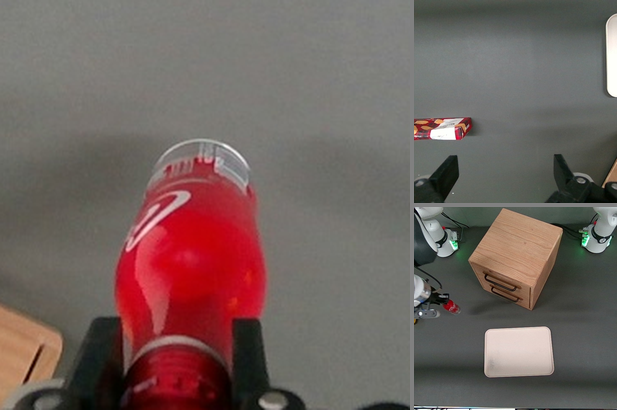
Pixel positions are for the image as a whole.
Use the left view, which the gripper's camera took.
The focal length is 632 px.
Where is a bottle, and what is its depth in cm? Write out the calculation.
Location: (185, 284)
Opposite edges: (118, 315), (260, 315)
Size in the image = 260 - 118 = 142 px
Physical size ≈ 4.4 cm
Depth = focal length * physical size / size in the image = 632 * 4.4 / 142 = 19.6 cm
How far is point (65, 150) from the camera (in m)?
0.46
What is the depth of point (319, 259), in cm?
48.3
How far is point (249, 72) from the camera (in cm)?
44.0
